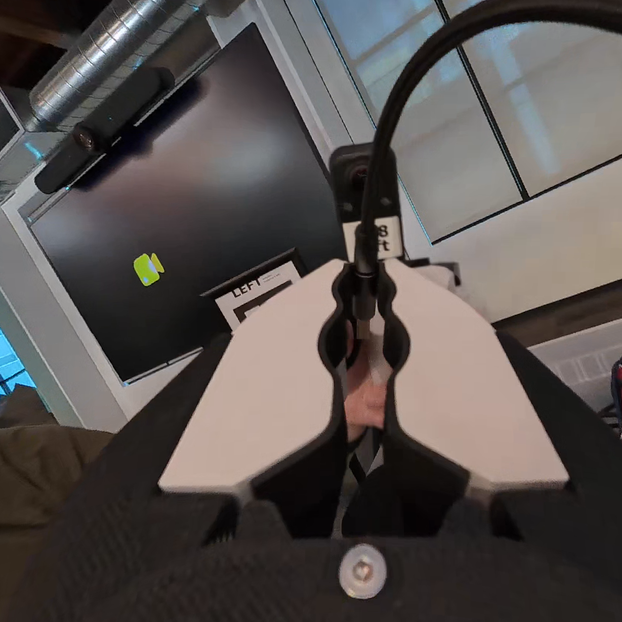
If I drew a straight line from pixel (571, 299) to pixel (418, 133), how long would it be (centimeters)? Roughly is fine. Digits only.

153

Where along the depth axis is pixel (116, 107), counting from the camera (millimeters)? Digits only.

1658

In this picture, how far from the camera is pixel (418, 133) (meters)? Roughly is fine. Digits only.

2.66

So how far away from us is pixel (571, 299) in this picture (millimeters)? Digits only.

2495

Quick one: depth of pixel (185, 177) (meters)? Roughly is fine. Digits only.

1.77

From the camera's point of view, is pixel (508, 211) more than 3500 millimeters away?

no

